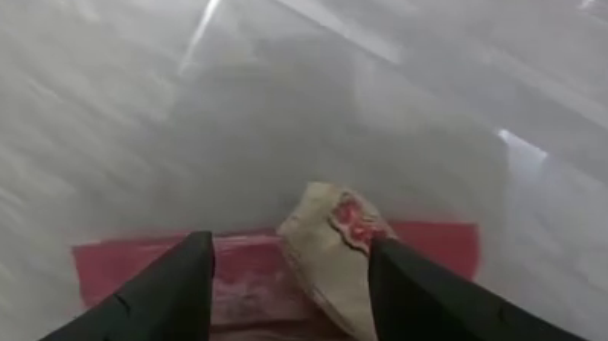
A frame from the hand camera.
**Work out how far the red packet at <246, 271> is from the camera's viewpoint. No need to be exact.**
approx. 0.13 m

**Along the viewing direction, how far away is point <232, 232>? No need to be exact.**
approx. 0.14 m

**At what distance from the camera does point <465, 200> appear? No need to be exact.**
approx. 0.14 m

